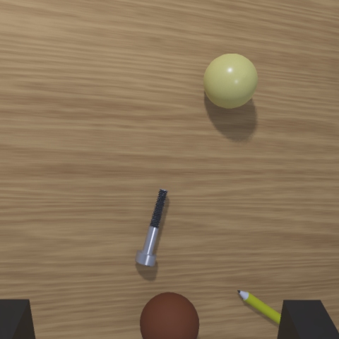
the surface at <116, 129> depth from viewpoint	277 mm
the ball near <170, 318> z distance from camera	256 mm
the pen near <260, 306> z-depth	316 mm
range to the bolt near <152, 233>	278 mm
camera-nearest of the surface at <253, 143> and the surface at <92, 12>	The surface at <92, 12>
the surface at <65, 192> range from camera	267 mm
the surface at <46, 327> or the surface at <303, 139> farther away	The surface at <303, 139>
